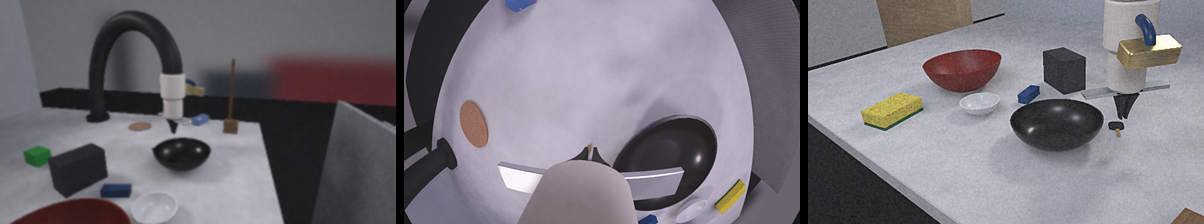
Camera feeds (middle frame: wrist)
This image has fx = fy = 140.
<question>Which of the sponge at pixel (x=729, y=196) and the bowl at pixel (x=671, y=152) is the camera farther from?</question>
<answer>The sponge.</answer>
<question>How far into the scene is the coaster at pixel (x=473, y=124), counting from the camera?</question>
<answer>163 mm.</answer>
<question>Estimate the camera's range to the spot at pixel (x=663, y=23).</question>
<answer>134 mm.</answer>
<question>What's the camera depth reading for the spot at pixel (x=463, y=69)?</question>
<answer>141 mm.</answer>
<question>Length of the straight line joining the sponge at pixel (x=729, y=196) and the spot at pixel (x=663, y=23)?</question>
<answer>444 mm.</answer>
